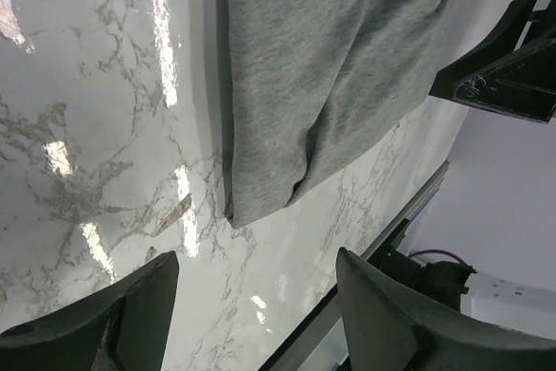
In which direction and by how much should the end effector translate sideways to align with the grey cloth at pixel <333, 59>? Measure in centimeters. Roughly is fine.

4 cm to the right

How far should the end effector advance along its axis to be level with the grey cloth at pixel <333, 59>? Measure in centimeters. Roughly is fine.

9 cm

